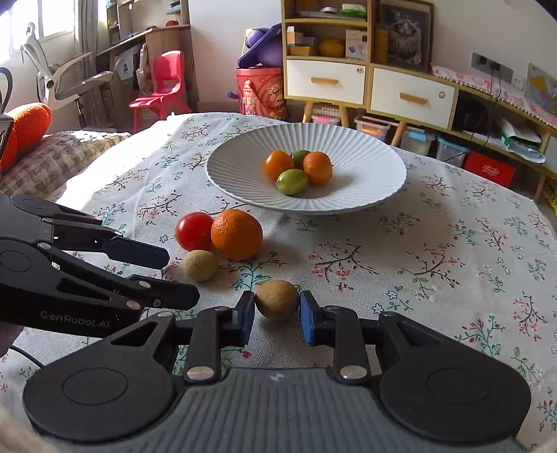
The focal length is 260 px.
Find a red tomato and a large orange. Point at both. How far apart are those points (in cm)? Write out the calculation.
Red tomato: pixel (192, 230), depth ≈ 20.4 cm
Large orange: pixel (236, 233), depth ≈ 18.8 cm
Difference in the image plane ≈ 4.0 cm
Depth difference = 20.4 − 18.8 = 1.6 cm
Total distance = √(difference in the image plane² + depth difference²) = √(4.0² + 1.6²) = 4.3 cm
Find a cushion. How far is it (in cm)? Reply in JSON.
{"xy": [62, 154], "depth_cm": 34.6}
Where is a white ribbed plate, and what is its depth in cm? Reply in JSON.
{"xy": [368, 172], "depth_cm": 26.6}
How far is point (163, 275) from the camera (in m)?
0.199
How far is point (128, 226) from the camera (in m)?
0.246
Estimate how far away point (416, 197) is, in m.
0.277
